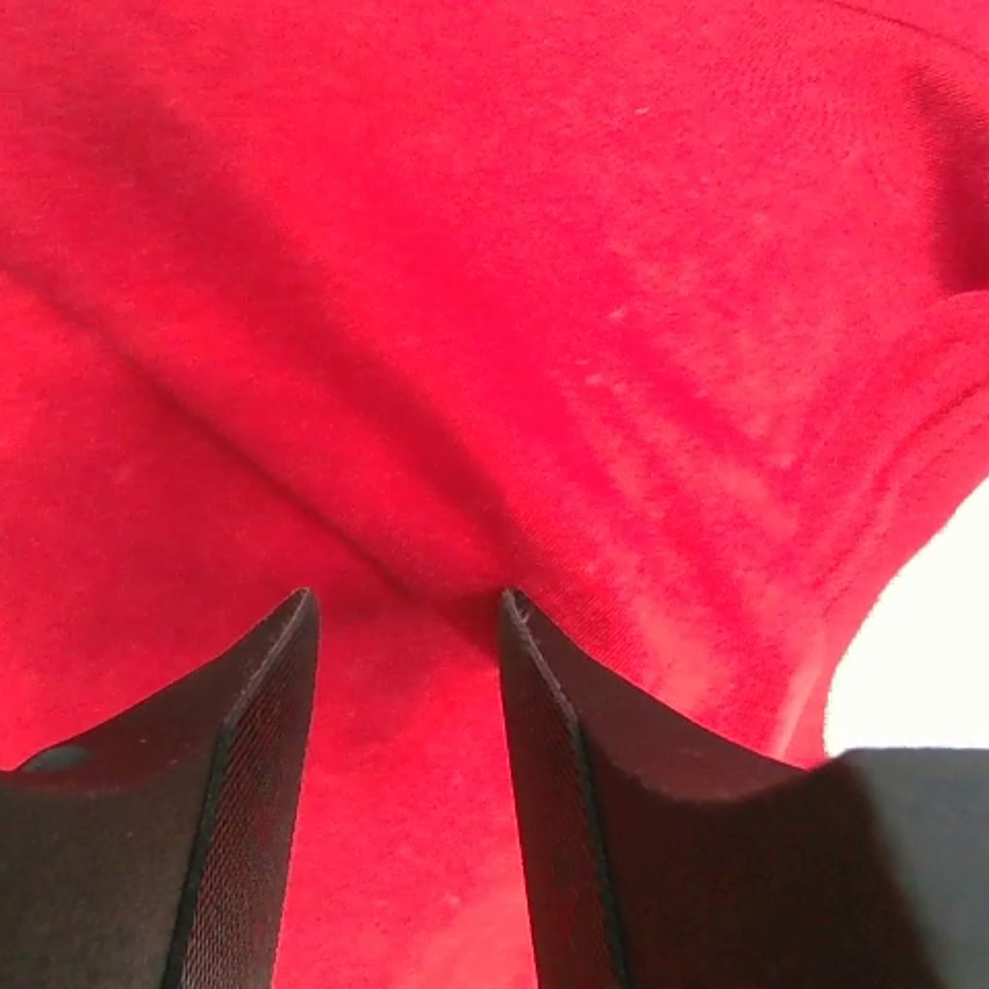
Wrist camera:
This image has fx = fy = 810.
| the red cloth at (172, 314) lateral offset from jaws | left by 0.037 m |
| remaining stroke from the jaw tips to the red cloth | 0.024 m |
